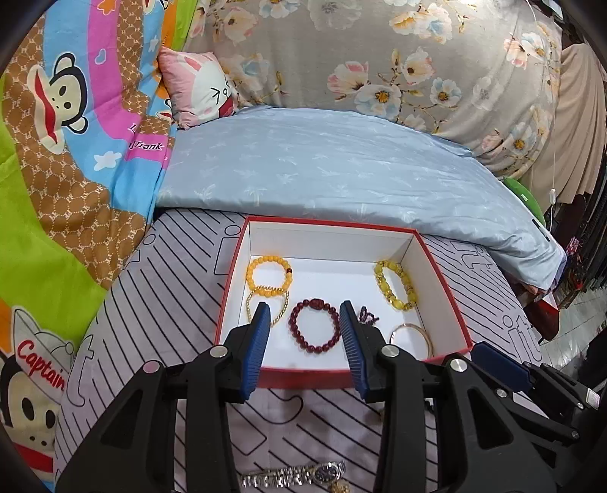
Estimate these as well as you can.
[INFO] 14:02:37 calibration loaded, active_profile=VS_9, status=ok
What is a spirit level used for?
A spirit level is used to check whether a surface is perfectly horizontal or vertical.

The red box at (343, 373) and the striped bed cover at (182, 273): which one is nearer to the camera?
red box

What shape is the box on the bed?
Rectangular

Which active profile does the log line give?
The active profile is VS_9.

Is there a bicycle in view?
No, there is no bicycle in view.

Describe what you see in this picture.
My black and blue gripper is over a bed with a striped sheet, where a white box with red edges holds several bracelets and a silver watch lies nearby, with colorful fabric and a floral curtain around.

